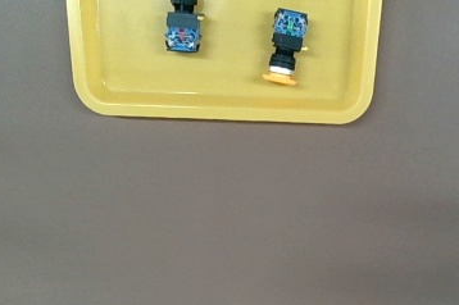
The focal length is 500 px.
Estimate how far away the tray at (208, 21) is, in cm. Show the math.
True size ≈ 33.5 cm
Opposite edges: (68, 21), (378, 21)
Size in pixels = 378 − 68 = 310 px
Distance from the camera = focal length × true size / size in pixels = 500 × 33.5 / 310 = 54.0 cm
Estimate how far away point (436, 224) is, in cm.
63.0
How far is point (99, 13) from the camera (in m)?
0.552
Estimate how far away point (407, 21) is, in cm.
55.4
